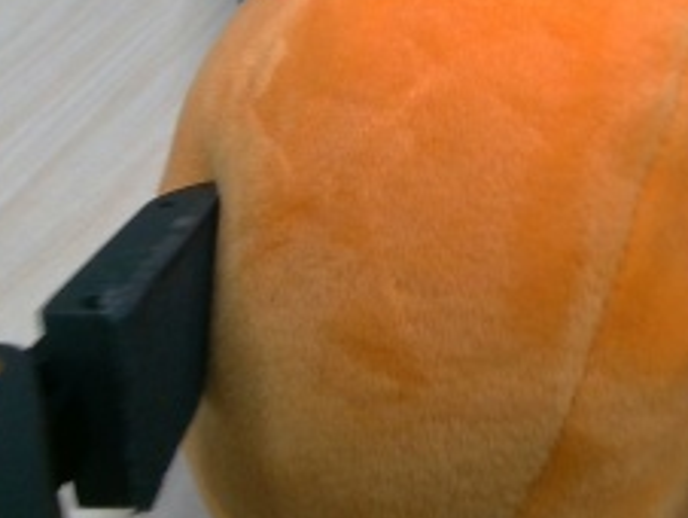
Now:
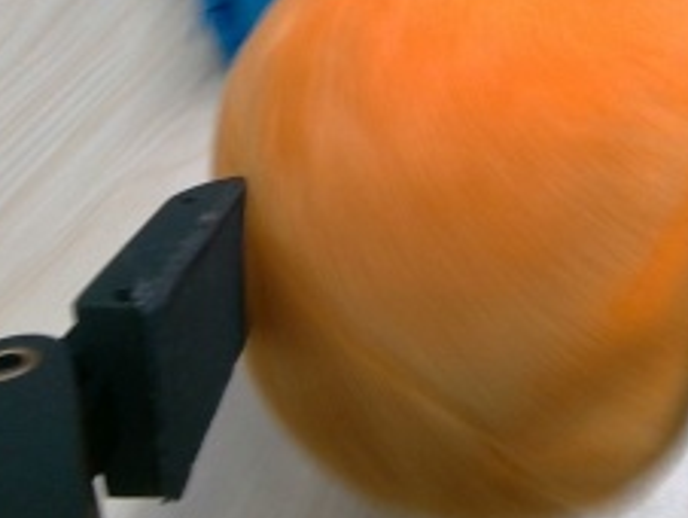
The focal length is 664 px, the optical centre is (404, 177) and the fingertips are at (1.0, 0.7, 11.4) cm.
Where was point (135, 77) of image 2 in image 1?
[173, 46]
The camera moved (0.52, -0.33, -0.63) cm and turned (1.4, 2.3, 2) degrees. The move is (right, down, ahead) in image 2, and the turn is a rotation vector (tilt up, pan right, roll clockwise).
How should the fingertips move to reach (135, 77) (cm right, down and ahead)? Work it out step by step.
Same point in image 1: (173, 46)
Lens distortion: small
With the camera's turn undone = (173, 46) rotated by (-1.4, -2.3, -2) degrees = (140, 70)
Disparity in y = 70 - 77 = -7 px, too small to triangulate
Estimated depth: about 26.9 cm
Right of the camera = (x - centre x) * depth / focal length = (135 - 404) * 26.9 / 664 = -10.9 cm
Down from the camera = (y - centre y) * depth / focal length = (77 - 177) * 26.9 / 664 = -4.1 cm
Offset = (right, down, depth) - fingertips = (-10.9, -4.1, 26.9) - (1.0, 0.7, 11.4) = (-11.9, -4.8, 15.5) cm
If I closed now, would that point be between the fingertips? no
